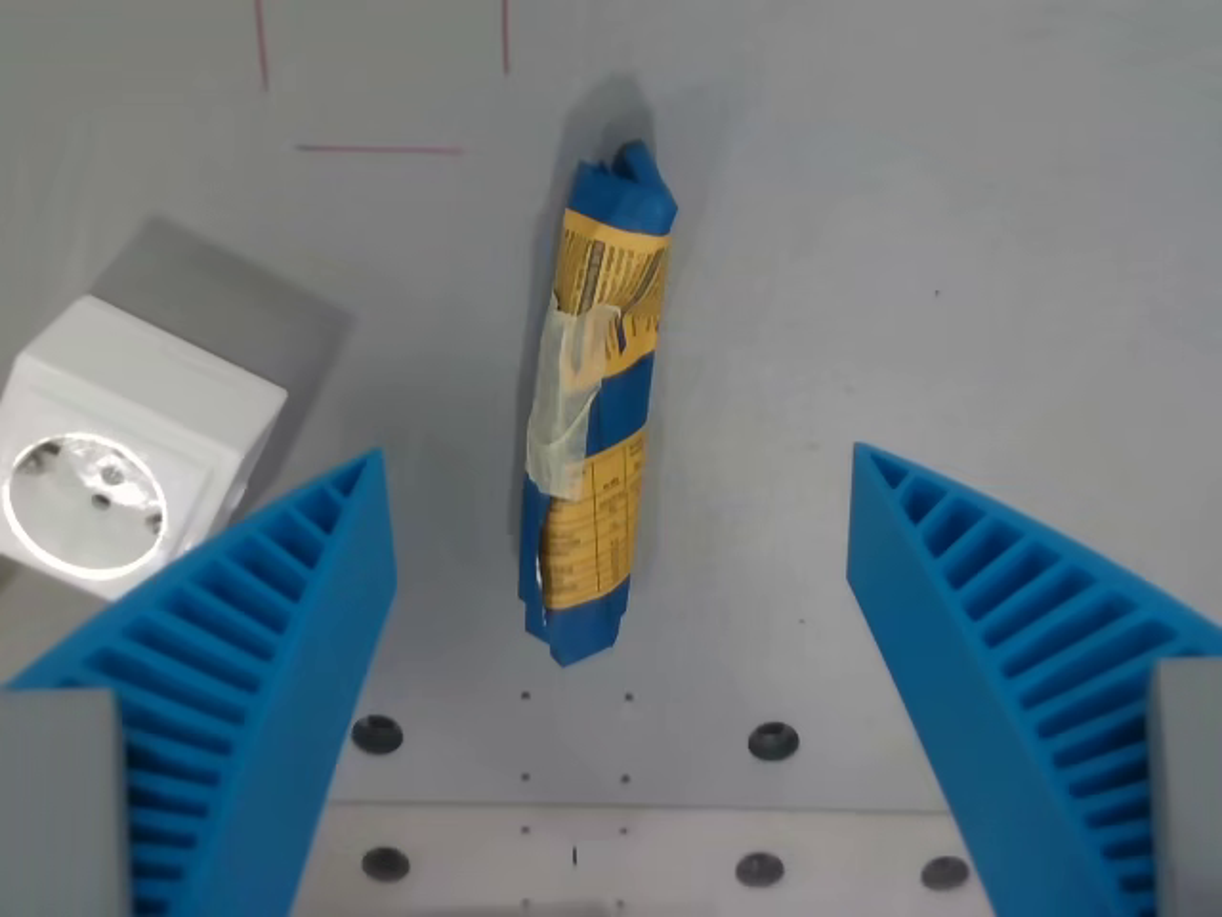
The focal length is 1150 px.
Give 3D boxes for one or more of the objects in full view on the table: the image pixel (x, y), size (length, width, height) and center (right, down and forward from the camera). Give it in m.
1. blue and yellow packet: [575, 560]; [0.150, 0.034, 0.036]; [-0.006, -0.013, 0.337] m

